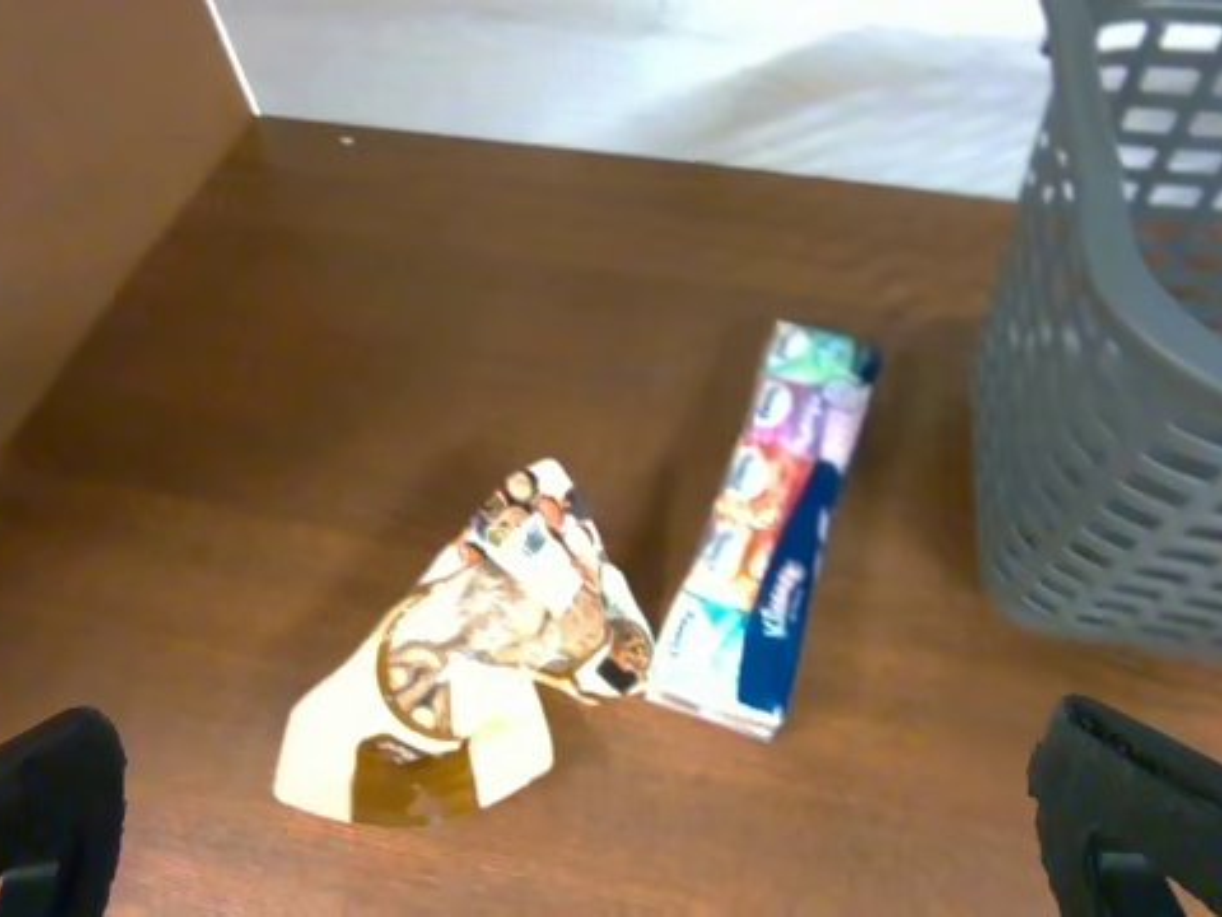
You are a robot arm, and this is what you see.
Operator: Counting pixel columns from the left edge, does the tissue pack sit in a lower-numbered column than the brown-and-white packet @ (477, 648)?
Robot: No.
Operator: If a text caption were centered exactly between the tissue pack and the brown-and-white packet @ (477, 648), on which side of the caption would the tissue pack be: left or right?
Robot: Right.
